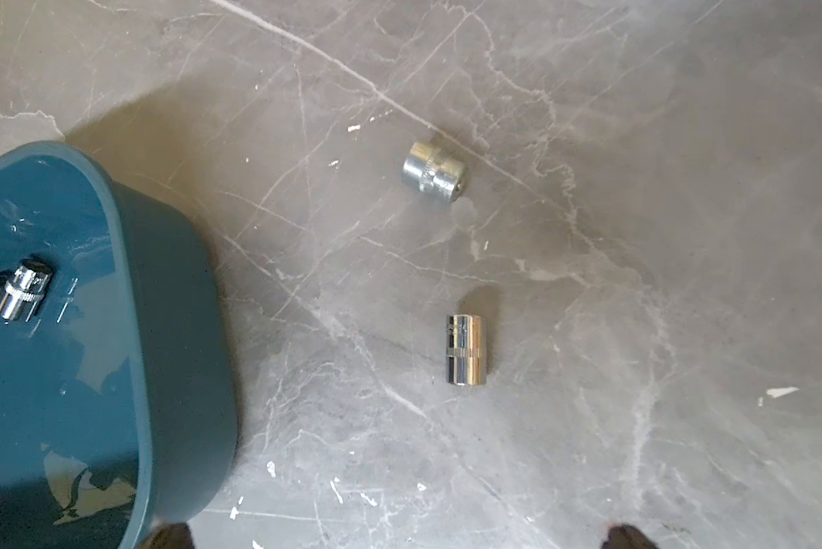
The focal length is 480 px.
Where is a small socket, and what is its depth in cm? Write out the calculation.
Pixel: (431, 170)
Edges: (406, 157), (463, 186)
Apparent size = sqrt((463 - 406)^2 + (186 - 157)^2) = 64 px
True size: about 2.5 cm
Distance = focal length * true size / apparent size = 480 * 2.5 / 64 = 18.8 cm
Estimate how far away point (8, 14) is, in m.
0.310
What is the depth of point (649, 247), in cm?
17.7
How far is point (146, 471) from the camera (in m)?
0.161
